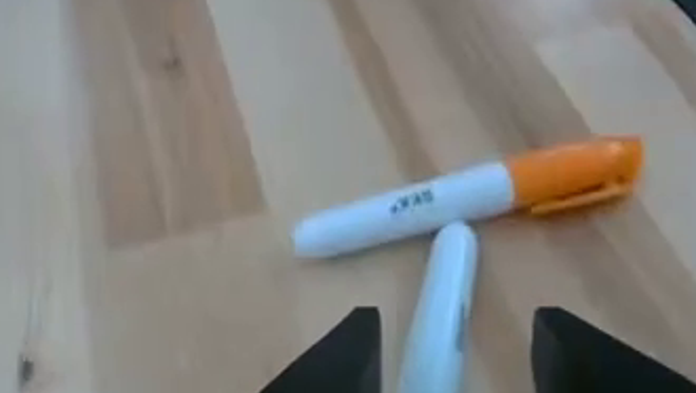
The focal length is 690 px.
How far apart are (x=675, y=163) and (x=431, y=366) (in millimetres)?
90

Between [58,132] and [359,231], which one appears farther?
[58,132]

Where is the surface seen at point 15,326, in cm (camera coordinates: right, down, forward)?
(-7.0, 2.8, 14.9)

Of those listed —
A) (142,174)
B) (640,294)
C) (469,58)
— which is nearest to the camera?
(640,294)

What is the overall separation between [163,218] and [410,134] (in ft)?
0.215

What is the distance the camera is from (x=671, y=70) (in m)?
0.192

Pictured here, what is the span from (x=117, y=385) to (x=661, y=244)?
0.124 meters

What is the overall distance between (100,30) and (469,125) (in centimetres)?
11.4

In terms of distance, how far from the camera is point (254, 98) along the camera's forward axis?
19.1cm

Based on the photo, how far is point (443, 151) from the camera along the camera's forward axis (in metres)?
0.176

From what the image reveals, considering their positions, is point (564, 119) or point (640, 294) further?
point (564, 119)

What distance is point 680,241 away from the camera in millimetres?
156

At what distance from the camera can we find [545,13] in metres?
0.210

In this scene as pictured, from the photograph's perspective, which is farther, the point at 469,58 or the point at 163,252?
the point at 469,58

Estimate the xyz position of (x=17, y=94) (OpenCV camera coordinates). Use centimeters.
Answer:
(-9.0, -2.8, 19.4)

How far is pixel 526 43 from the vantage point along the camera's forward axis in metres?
0.202

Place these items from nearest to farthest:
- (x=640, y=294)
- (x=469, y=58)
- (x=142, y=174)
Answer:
1. (x=640, y=294)
2. (x=142, y=174)
3. (x=469, y=58)

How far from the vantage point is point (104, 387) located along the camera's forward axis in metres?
0.140

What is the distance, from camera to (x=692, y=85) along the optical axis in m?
0.188

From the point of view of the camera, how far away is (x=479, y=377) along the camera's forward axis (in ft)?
0.450

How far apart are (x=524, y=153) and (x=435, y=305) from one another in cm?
4.7

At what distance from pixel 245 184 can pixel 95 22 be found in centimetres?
8.2

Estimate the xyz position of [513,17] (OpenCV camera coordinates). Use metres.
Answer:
(0.051, -0.055, 0.209)
